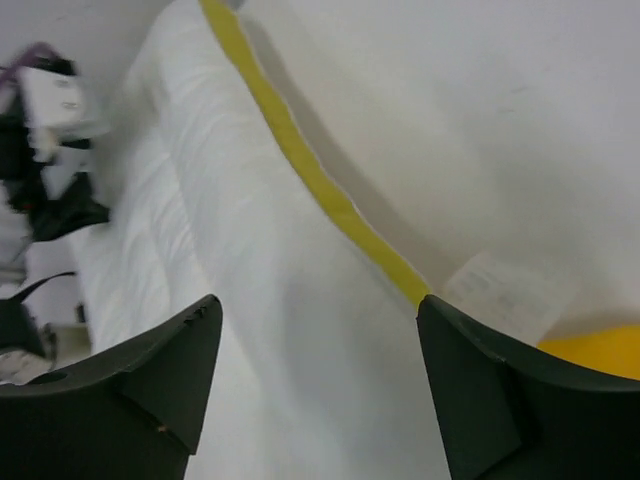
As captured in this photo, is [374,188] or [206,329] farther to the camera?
[374,188]

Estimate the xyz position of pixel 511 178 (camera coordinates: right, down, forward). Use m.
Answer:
(0.129, -0.044, 0.271)

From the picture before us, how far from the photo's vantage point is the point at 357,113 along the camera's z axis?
357 mm

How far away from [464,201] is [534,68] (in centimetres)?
10.4

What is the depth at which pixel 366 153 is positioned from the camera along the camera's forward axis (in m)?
0.344

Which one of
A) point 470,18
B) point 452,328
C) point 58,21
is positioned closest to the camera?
point 452,328

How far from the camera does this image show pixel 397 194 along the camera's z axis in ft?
1.050

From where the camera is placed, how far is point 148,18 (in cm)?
54.0

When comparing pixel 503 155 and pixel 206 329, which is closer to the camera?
pixel 206 329

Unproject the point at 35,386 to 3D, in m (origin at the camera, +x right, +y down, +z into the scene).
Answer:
(-0.049, 0.024, 0.066)

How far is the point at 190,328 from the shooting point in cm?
11.1

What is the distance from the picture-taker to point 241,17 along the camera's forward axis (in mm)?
486

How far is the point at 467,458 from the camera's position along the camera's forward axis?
3.90 inches

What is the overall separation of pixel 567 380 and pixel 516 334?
0.199 metres

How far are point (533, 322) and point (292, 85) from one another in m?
0.318

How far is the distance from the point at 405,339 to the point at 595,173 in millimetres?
160

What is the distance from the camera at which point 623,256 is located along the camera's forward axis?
0.746 feet

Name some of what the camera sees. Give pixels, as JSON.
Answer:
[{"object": "thin yellow strip", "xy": [339, 204]}]
